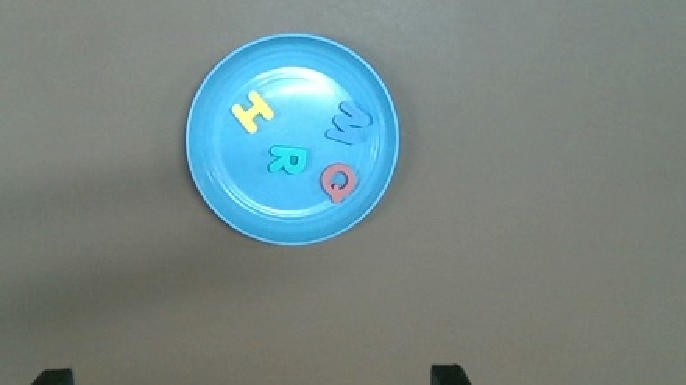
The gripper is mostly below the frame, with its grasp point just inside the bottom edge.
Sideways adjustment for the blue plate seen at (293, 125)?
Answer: 14 millimeters right.
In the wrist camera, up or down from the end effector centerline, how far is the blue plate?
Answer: Jog 40 millimeters up.
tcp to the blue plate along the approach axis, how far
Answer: Approximately 423 millimeters.
